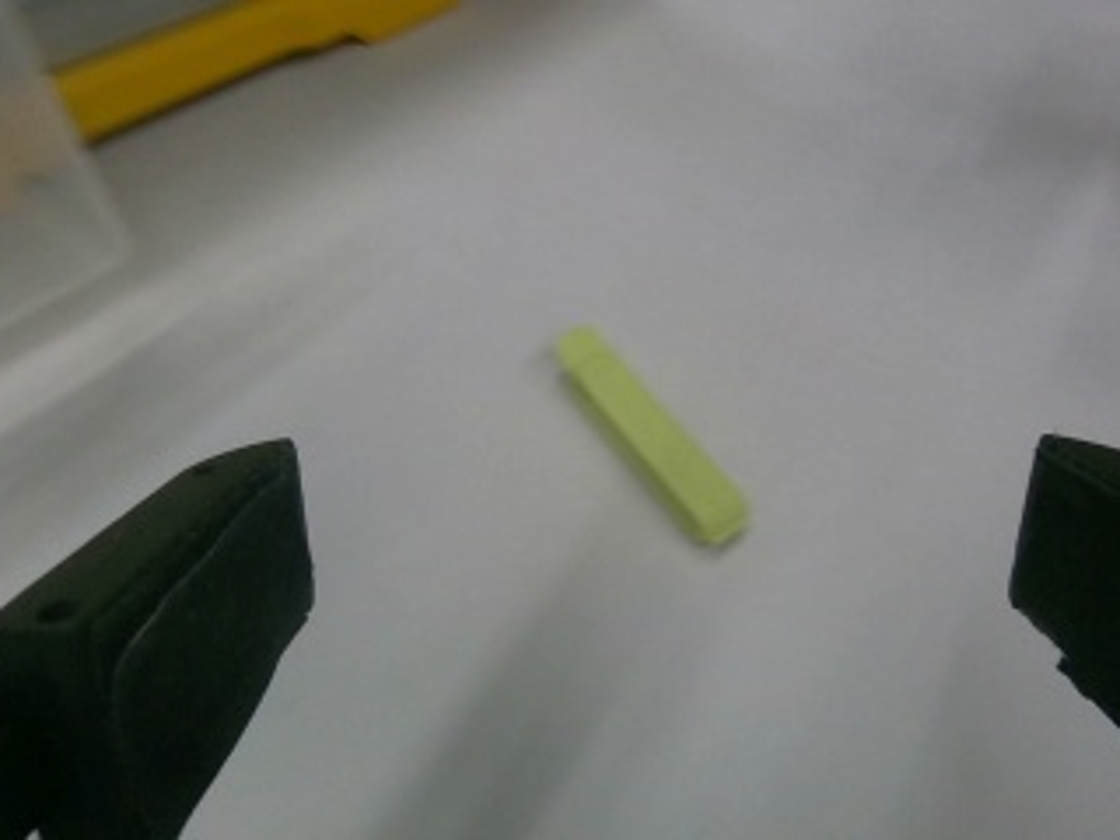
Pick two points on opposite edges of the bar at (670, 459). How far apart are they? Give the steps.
Real span ≈ 6.8 cm
Opposite edges: (567, 334), (734, 536)
Span in the image = √((734 - 567)² + (536 - 334)²) = 262 px
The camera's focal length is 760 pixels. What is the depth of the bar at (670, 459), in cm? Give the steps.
Depth = focal length × real span / span in the image = 760 × 6.8 / 262 = 19.7 cm
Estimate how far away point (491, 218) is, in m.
0.24
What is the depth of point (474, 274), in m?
0.23
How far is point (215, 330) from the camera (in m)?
0.21
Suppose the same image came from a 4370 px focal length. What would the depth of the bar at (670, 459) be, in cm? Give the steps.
Depth = focal length × real span / span in the image = 4370 × 6.8 / 262 = 113.4 cm
